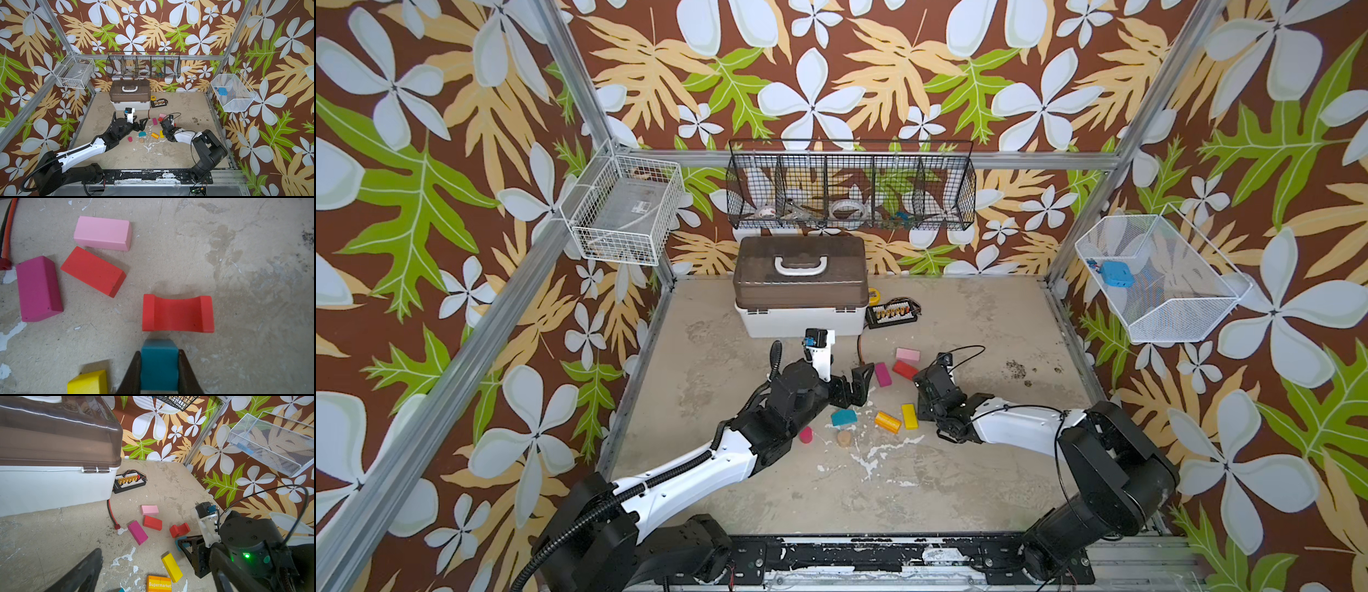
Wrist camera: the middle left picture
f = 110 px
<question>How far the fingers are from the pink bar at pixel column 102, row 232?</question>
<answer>5.3 in</answer>
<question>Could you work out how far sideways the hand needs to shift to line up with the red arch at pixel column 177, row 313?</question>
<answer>Right by 0.8 in</answer>
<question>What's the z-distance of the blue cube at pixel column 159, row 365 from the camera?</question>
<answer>3.3 in</answer>
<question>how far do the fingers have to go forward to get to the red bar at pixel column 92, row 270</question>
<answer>2.1 in</answer>
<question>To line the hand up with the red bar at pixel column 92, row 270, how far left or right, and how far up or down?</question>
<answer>Left by 2.6 in, then up by 2.3 in</answer>
